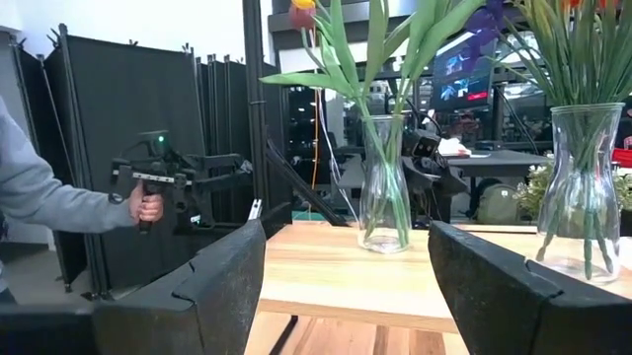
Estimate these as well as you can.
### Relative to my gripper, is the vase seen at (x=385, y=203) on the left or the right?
Right.

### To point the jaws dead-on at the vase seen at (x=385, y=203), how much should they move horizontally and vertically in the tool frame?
Right 0.054m, then down 0.086m.

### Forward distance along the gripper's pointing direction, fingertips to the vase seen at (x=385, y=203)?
0.205m.

